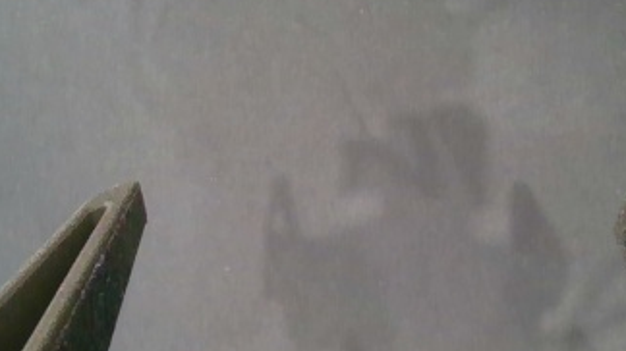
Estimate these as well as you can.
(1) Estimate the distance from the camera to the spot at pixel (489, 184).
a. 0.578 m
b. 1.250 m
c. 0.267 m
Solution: c
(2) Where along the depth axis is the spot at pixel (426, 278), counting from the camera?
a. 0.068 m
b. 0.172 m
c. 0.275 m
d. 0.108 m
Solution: c
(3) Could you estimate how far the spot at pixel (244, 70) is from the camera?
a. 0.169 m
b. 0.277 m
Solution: b
